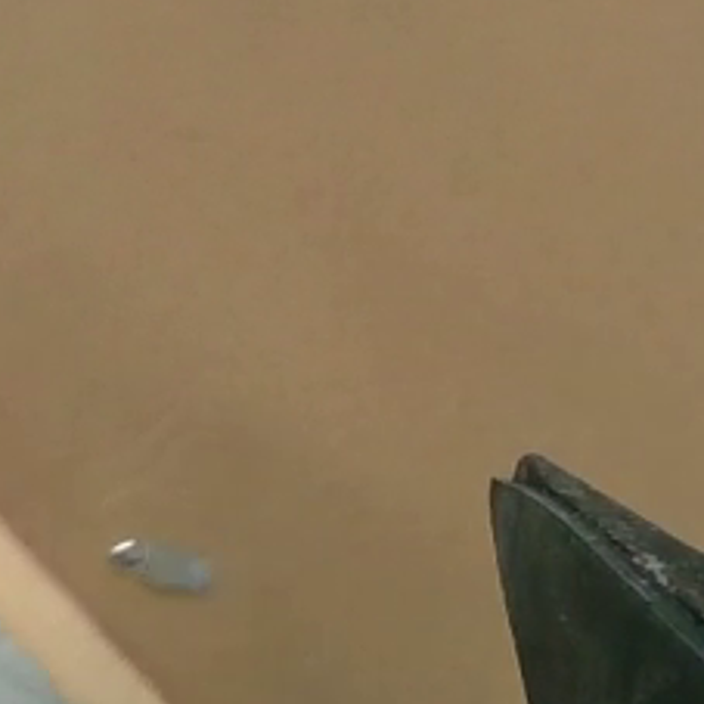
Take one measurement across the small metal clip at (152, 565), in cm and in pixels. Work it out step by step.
Real span: about 2.2 cm
Opposite edges: (108, 558), (209, 575)
Span in the image = sqrt((209 - 108)^2 + (575 - 558)^2) = 102 px
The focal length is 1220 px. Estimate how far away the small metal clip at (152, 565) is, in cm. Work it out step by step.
Distance from the camera = focal length * real span / span in the image = 1220 * 2.2 / 102 = 26.3 cm
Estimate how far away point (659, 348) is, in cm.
31.1
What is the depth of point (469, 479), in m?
0.288
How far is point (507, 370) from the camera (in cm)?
29.2
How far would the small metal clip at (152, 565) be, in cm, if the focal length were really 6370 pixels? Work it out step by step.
Distance from the camera = focal length * real span / span in the image = 6370 * 2.2 / 102 = 137.4 cm
